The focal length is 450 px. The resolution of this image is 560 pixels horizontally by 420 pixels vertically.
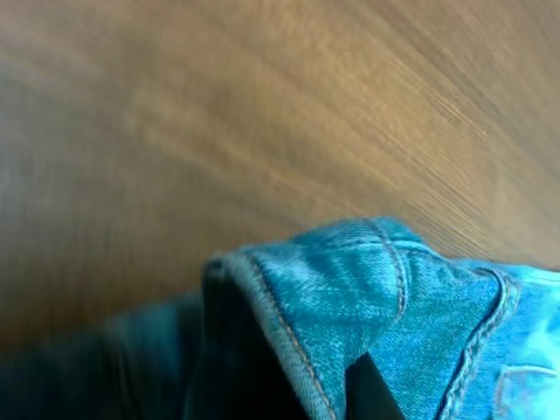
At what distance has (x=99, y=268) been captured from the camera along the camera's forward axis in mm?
130

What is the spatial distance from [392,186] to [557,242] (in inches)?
8.98

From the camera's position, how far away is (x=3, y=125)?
0.12 meters

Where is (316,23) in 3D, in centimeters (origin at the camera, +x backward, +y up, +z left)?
(-19.7, 8.3, -1.7)

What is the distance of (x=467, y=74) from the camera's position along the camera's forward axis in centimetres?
28.2

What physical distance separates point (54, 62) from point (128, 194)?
0.133 feet

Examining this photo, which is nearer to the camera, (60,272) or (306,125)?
(60,272)

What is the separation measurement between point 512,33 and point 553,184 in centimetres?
13.3

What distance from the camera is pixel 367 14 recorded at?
221 mm

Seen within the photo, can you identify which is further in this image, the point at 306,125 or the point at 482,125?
the point at 482,125

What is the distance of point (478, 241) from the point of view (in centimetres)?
26.4

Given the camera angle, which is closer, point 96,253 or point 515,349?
point 96,253

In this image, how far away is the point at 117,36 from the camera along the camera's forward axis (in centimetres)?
14.1

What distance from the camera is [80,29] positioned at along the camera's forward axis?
135 mm

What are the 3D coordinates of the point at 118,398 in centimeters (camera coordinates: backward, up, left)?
(-12.4, -5.0, 4.2)

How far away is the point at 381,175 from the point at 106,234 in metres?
0.13

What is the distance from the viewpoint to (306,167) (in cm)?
18.3
